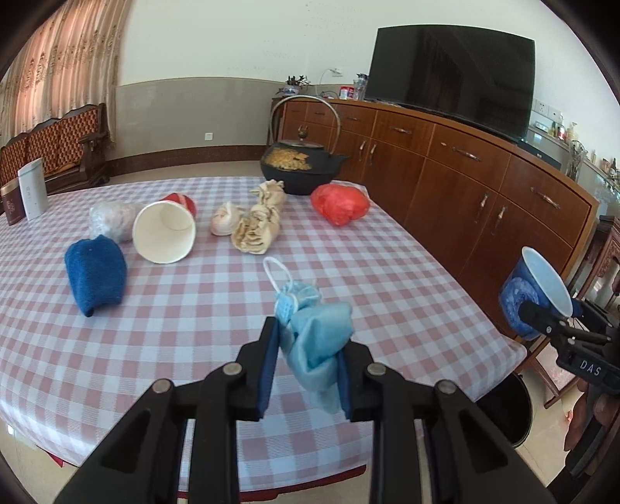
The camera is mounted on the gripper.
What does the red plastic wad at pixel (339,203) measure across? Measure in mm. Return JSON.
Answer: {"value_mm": 71}
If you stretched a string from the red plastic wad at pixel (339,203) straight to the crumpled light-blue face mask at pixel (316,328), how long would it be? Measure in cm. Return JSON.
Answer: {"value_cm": 25.5}
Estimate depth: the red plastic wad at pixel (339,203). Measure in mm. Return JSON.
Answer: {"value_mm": 312}
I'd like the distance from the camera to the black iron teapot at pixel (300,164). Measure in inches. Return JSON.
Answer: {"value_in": 14.7}
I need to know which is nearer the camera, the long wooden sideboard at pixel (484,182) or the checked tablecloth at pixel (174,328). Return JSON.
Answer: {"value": "checked tablecloth"}
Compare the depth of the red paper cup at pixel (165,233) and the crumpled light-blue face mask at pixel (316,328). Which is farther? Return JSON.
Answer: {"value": "red paper cup"}
